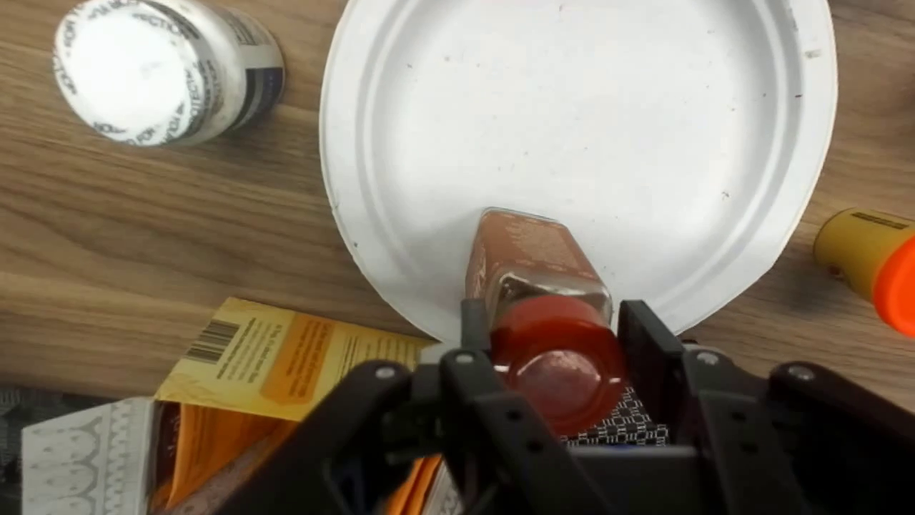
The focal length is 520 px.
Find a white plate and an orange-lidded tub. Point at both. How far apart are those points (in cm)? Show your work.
White plate: at (578, 136), depth ≈ 24.1 cm
Orange-lidded tub: at (868, 265), depth ≈ 23.0 cm
Difference in the image plane ≈ 13.8 cm
Depth difference = 24.1 - 23.0 = 1.1 cm
Distance = √(difference in the image plane² + depth difference²) = √(13.8² + 1.1²) = 13.8 cm
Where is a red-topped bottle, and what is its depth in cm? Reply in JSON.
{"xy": [546, 315], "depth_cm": 15.3}
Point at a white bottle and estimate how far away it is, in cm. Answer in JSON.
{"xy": [171, 76], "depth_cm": 14.6}
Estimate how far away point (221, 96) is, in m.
0.161
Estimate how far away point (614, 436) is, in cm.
22.9
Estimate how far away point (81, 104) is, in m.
0.147
